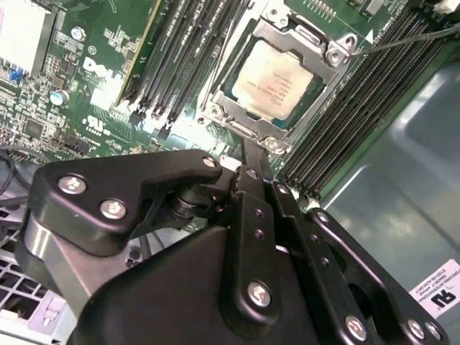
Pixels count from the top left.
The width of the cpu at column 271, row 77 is 0.043 meters.
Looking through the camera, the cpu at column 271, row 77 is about 0.183 meters away.
